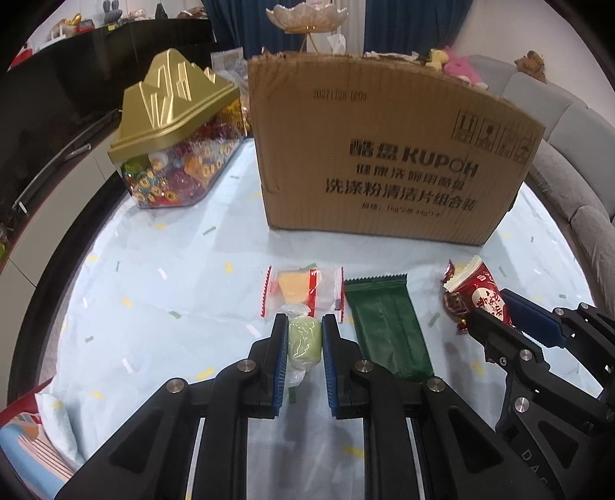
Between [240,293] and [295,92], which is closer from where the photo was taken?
[295,92]

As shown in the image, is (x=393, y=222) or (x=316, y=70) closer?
(x=316, y=70)

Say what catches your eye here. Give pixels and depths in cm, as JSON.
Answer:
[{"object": "pale green wrapped candy", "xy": [305, 341], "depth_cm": 11.4}, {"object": "gold-lidded candy jar", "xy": [173, 134], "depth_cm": 18.2}, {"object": "cardboard box", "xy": [384, 149], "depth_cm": 14.2}, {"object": "dark green bar", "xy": [384, 331], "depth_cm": 15.1}, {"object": "light blue tablecloth", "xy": [154, 288], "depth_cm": 18.5}, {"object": "yellow biscuit", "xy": [303, 288], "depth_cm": 17.3}]

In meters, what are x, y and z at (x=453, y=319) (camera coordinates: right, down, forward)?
(0.120, 0.046, 0.159)

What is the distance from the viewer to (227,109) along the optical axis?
0.889ft

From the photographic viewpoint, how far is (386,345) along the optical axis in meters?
0.144

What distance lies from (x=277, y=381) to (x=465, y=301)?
0.115 m

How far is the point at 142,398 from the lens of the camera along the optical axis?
124mm

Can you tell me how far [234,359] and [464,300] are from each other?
0.505ft

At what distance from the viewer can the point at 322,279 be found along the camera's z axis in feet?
0.582

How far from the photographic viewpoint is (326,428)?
0.393 ft

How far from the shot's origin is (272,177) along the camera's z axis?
0.563ft

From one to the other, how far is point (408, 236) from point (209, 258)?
185mm

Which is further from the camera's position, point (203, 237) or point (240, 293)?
point (203, 237)

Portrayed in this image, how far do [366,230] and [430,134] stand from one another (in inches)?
4.12

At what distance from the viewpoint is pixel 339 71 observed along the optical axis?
4.05 inches

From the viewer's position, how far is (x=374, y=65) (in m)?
0.096

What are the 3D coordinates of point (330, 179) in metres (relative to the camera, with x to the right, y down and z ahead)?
(0.019, -0.061, 0.168)
